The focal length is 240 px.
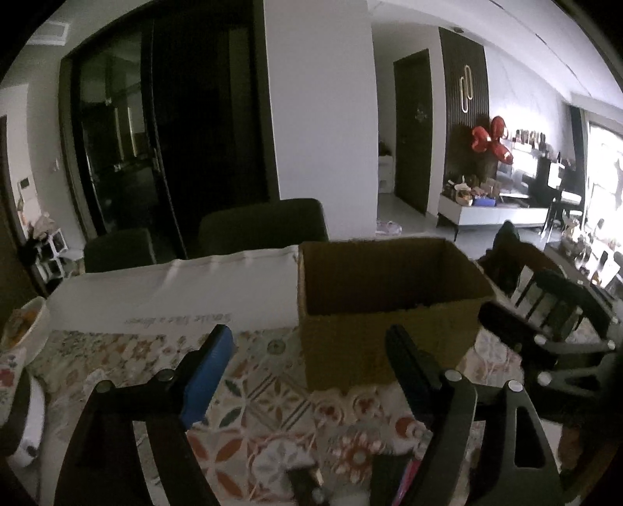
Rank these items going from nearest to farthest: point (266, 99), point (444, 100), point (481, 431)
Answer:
1. point (481, 431)
2. point (266, 99)
3. point (444, 100)

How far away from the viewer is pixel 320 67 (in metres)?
0.954

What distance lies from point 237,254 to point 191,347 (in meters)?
0.317

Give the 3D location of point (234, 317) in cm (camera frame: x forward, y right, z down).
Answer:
(43.6, -14.1, 10.0)

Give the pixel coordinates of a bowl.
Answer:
(27, 327)

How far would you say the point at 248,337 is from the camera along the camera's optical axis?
392 millimetres

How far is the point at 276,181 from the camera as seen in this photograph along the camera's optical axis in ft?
4.207

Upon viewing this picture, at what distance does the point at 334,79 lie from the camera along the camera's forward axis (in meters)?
1.002

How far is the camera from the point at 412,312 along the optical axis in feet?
0.693

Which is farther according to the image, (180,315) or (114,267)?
(114,267)

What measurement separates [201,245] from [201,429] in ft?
1.696

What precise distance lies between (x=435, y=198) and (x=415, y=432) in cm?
268.0

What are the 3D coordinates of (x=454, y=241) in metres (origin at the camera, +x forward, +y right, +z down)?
(2.063, 1.450, -0.236)

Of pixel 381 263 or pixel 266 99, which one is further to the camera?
pixel 266 99

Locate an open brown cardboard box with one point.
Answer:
(389,311)

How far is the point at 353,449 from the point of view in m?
0.221

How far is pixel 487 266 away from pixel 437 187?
210.7cm

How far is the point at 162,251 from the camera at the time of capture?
1537mm

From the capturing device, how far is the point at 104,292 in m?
0.518
